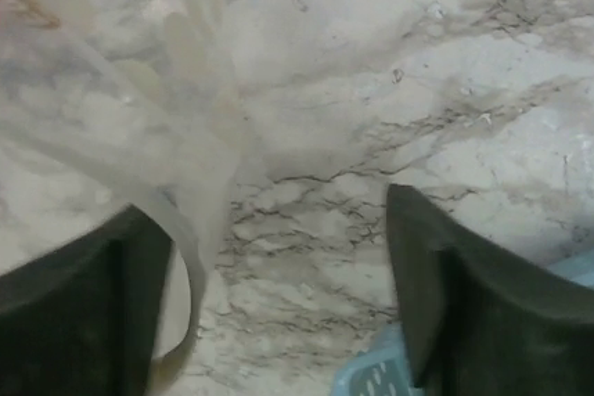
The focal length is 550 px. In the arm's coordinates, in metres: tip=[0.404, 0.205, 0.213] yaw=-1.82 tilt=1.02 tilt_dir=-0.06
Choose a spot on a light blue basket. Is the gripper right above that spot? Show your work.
Light blue basket: at (363, 395)
Spot straight below the gripper: (378, 191)
Gap right in the image ≈ 0.002 m
Gap up in the image ≈ -0.096 m
Image right, in the arm's axes = (cos(yaw), sin(yaw)) = (cos(-1.82), sin(-1.82)) = (-0.247, -0.969)
Image up, in the arm's axes = (-sin(yaw), cos(yaw)) = (0.969, -0.247)
Move = gap right × image right + gap up × image up = 0.002 × (-0.247, -0.969) + (-0.096) × (0.969, -0.247) = (-0.094, 0.022) m
New position = tip + move = (0.404, 0.205) + (-0.094, 0.022) = (0.310, 0.227) m
Distance to move = √((-0.094)² + 0.022²) = 0.097 m
Lined up (within 0.02 m)? 0.097 ≥ 0.02, so no
